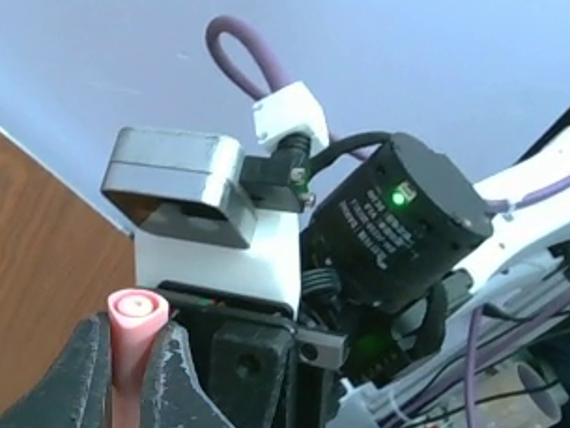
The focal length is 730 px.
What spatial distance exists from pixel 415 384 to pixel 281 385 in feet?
2.256

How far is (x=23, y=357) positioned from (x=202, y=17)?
1.247 ft

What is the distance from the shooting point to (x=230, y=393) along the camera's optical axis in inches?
8.84

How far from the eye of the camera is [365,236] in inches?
11.60

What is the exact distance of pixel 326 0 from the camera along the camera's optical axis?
0.713 meters

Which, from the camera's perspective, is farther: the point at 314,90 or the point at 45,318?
the point at 314,90

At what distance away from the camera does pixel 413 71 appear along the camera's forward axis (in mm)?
740

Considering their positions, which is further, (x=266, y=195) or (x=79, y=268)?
(x=79, y=268)

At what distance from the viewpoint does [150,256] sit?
9.91 inches

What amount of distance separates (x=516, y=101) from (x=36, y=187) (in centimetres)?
47.8

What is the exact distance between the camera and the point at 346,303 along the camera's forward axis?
32.6 cm

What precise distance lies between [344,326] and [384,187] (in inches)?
3.11

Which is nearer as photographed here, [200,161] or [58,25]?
[200,161]

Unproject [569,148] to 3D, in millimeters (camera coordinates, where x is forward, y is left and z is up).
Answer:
(494, -178, 41)

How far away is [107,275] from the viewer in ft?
2.272

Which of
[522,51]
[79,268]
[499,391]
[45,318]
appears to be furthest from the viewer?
[499,391]

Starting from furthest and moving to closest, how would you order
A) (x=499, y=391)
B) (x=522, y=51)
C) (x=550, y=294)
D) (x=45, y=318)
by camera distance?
(x=499, y=391) > (x=550, y=294) > (x=522, y=51) > (x=45, y=318)

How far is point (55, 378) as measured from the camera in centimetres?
10.8

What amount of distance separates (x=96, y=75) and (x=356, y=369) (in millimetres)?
504

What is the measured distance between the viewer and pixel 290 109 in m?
0.231

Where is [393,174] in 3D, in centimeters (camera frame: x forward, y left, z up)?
(28.9, -4.0, 1.5)

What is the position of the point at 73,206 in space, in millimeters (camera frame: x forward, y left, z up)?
(729, 218, 8)

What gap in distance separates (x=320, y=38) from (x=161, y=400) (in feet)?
2.163
